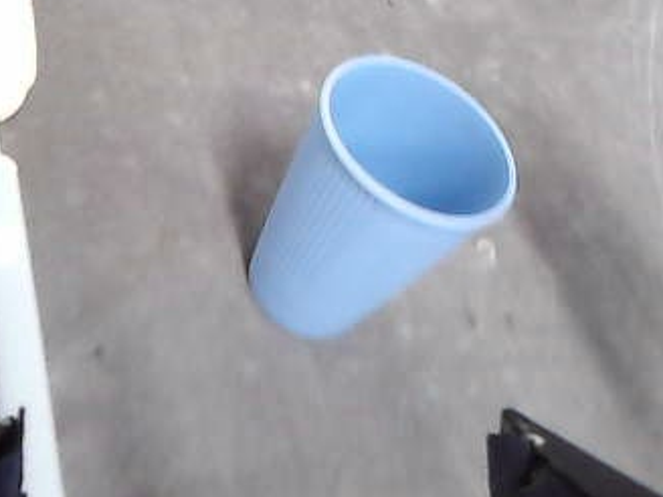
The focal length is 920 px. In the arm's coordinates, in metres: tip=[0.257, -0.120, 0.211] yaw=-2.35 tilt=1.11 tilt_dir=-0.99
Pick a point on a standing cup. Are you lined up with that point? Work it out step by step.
Standing cup: pixel (387, 199)
Going straight down, the gripper lands: below the image
Gap right in the image ≈ 0.082 m
Gap up in the image ≈ 0.156 m
Image right, in the arm's axes = (cos(yaw), sin(yaw)) = (cos(-2.35), sin(-2.35)) = (-0.703, -0.711)
Image up, in the arm's axes = (-sin(yaw), cos(yaw)) = (0.711, -0.703)
Move = gap right × image right + gap up × image up = 0.082 × (-0.703, -0.711) + 0.156 × (0.711, -0.703) = (0.053, -0.168) m
Target = tip + move = (0.257, -0.120) + (0.053, -0.168) = (0.310, -0.288) m
Length of the move = √(0.053² + (-0.168)²) = 0.176 m
Lined up (within 0.02 m)? 0.176 ≥ 0.02, so no
